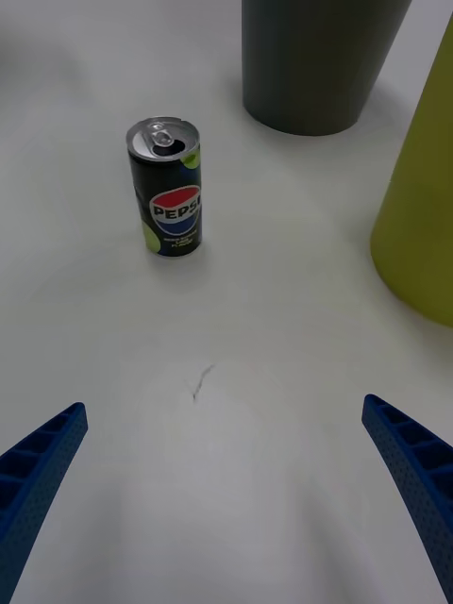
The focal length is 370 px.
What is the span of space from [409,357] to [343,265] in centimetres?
9.7

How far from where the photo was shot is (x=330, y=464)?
0.238m

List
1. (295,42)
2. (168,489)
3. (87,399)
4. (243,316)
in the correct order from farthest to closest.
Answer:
(295,42) → (243,316) → (87,399) → (168,489)

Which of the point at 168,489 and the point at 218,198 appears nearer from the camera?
the point at 168,489

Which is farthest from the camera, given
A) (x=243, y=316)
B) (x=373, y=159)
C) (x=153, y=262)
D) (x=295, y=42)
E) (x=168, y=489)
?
(x=373, y=159)

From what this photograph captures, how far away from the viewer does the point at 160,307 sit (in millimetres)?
296

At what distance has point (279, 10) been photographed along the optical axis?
0.346 metres

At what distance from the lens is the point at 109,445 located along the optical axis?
233 millimetres

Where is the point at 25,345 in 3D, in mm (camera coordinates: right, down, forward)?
(-143, 30, 267)

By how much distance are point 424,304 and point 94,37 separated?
1.992 feet

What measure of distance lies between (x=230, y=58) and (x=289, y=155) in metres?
0.240

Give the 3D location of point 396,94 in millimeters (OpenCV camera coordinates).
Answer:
(239, -288, 502)

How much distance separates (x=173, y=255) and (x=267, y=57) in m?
0.245

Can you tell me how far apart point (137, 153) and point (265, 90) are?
245mm

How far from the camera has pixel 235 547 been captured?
0.208 meters

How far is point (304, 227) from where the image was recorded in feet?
1.172

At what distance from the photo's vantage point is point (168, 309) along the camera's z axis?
29.6 centimetres

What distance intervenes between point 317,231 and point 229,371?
0.555 feet

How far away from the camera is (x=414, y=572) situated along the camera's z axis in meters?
0.208

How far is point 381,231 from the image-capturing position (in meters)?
0.315

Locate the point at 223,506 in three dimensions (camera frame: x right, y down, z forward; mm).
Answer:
(0, 120, 220)

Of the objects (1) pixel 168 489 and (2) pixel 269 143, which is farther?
(2) pixel 269 143
